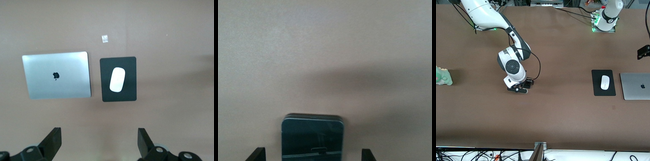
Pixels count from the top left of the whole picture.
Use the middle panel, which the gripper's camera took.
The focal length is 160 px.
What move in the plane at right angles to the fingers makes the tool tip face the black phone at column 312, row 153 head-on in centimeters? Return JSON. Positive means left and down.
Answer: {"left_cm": 0.5, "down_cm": 1.3}
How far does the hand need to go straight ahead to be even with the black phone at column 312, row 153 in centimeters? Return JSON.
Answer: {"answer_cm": 2.3}
